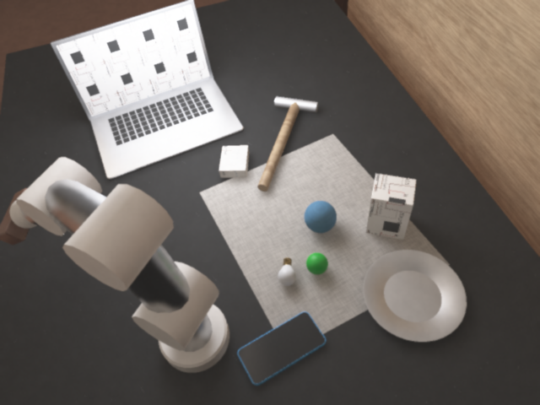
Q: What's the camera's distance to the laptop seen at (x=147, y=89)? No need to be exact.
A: approximately 121 cm
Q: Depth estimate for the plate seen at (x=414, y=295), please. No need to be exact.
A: approximately 83 cm
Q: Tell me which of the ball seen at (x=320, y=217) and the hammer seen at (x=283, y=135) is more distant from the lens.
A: the hammer
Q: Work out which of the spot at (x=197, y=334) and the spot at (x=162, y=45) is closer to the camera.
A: the spot at (x=197, y=334)
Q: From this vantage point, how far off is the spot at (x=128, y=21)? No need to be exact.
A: approximately 109 cm
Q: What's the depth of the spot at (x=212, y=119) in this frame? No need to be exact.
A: approximately 116 cm
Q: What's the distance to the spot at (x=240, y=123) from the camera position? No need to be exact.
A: approximately 114 cm
